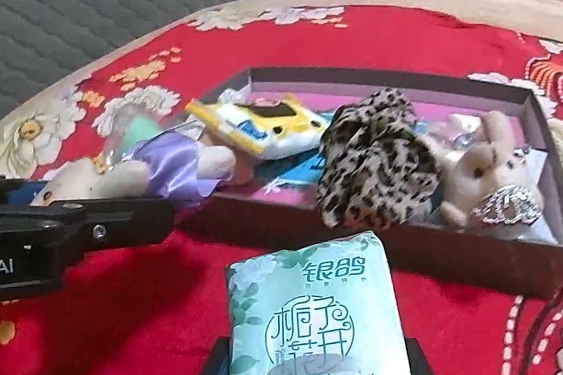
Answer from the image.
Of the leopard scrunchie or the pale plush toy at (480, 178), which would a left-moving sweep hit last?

the leopard scrunchie

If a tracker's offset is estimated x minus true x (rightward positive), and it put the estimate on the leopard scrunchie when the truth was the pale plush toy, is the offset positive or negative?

negative

